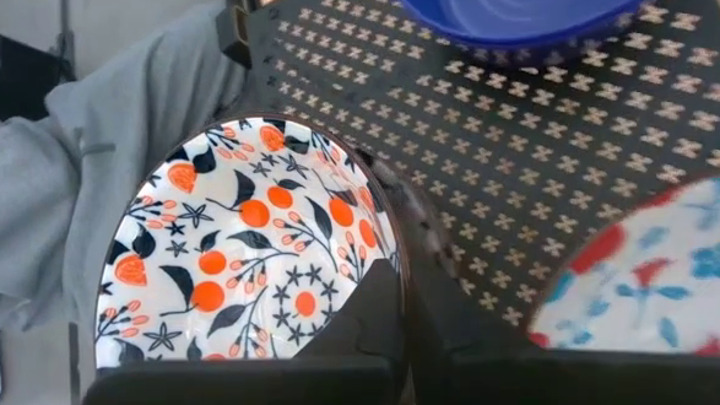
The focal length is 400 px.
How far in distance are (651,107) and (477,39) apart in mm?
79

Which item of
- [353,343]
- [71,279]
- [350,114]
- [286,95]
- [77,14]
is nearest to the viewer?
[353,343]

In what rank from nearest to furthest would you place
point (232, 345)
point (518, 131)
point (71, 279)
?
point (232, 345)
point (518, 131)
point (71, 279)

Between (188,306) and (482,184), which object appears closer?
(188,306)

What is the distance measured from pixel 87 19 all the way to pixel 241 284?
2.44m

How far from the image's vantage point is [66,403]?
1936mm

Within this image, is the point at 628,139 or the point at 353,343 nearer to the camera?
the point at 353,343

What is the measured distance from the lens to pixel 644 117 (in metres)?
0.16

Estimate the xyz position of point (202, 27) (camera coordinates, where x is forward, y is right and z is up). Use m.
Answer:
(0.629, -0.250, 0.278)

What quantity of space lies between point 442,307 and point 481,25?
156mm

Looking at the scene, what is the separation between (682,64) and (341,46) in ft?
0.52

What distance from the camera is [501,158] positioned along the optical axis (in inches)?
7.07

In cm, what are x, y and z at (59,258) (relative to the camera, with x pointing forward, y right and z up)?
(67.5, -51.9, -9.7)

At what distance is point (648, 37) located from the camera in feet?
0.52

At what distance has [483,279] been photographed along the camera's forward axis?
0.17 m

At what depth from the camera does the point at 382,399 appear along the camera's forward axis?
0.04m

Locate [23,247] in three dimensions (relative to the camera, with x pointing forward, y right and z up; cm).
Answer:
(63.3, -54.5, -7.3)

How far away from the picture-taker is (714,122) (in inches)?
5.77

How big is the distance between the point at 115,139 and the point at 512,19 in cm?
62.5

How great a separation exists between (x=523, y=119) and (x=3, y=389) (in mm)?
3042

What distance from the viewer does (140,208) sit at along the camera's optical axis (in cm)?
15.2

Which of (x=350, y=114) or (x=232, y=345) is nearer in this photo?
(x=232, y=345)

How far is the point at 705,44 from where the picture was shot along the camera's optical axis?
0.495ft
